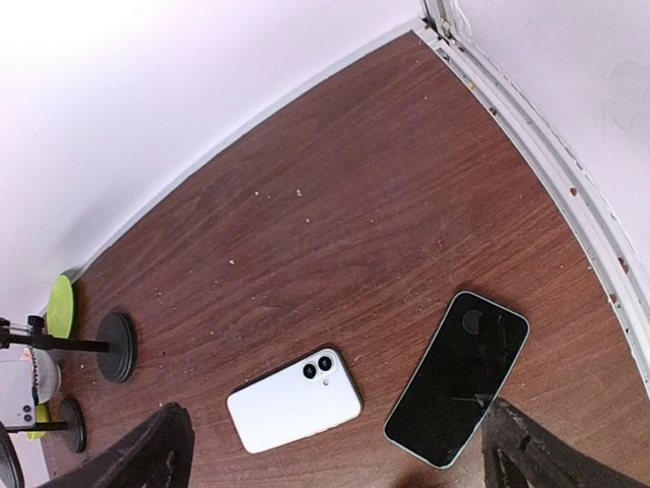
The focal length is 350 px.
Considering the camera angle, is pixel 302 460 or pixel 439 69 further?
pixel 439 69

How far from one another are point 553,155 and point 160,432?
399 mm

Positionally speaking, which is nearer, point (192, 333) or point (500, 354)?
point (500, 354)

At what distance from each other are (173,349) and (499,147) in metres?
0.444

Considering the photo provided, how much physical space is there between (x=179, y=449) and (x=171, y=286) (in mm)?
384

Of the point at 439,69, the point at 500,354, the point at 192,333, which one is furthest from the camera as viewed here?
the point at 192,333

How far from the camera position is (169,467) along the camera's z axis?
77 mm

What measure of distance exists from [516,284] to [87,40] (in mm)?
489

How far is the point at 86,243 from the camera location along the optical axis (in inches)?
21.26

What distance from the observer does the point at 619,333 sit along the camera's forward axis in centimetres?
21.1

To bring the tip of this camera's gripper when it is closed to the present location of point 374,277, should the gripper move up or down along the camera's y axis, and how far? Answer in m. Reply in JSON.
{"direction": "up", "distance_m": 0.022}

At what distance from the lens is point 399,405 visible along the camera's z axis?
0.271 meters

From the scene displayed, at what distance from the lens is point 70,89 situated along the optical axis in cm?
30.0

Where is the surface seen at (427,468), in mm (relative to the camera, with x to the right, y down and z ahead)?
(86, 199, 250)

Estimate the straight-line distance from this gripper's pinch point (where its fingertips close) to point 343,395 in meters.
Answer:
0.217

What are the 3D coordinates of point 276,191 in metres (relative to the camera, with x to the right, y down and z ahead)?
(-0.061, -0.057, 0.391)

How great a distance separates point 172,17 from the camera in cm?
28.9

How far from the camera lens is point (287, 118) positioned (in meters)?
0.414

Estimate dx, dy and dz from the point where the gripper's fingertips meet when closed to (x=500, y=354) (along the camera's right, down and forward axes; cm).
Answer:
(13.6, 3.7, 15.4)

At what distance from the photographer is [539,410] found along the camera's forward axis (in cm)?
22.5

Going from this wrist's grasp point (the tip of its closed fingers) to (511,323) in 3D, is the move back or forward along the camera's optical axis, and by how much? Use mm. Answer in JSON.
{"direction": "forward", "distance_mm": 155}

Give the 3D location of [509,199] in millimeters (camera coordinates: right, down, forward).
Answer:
(162, -38, 281)

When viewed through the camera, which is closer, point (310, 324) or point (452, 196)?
point (452, 196)

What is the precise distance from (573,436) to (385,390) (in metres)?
0.176

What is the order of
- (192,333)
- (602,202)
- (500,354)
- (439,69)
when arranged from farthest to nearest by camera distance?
(192,333), (439,69), (602,202), (500,354)

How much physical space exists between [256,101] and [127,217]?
0.305 m

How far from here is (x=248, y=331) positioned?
0.359 m
